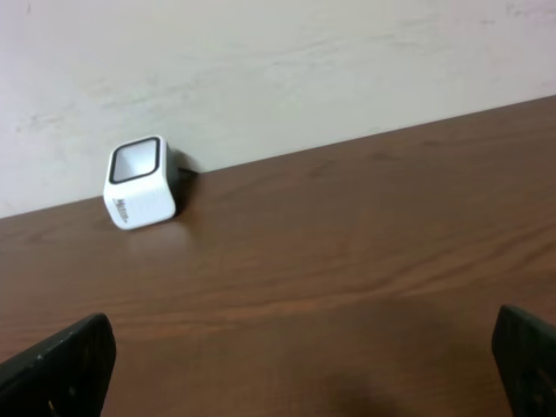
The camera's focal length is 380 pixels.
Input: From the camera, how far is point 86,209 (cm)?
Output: 64.2 centimetres
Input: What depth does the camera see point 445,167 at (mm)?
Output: 445 millimetres
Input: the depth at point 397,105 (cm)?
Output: 54.8 centimetres
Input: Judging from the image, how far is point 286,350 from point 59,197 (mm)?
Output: 553 millimetres
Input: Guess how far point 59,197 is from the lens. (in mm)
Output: 667 millimetres
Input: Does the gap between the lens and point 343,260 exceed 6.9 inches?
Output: Yes
